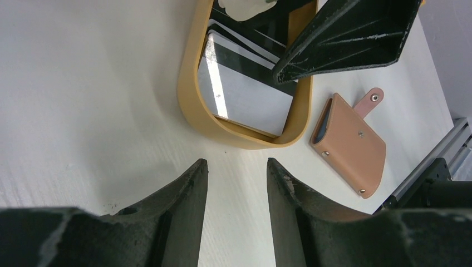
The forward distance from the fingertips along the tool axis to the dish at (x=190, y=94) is 1.4 inches.
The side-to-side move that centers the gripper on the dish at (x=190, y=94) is 1.1 inches left.
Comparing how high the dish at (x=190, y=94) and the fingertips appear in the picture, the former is higher.
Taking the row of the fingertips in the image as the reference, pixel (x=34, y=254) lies below it.
